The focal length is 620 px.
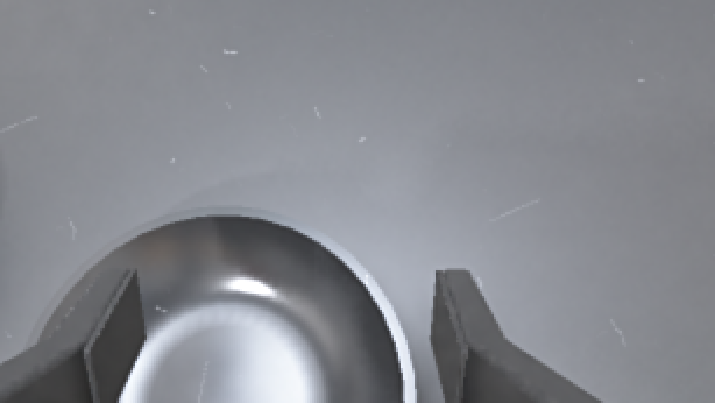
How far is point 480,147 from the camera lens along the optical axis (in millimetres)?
217

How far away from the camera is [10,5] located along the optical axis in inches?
9.77

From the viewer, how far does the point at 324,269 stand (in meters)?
0.186

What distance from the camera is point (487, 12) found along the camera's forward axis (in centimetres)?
23.6

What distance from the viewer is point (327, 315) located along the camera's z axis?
0.623 ft

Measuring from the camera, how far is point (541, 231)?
20.6cm
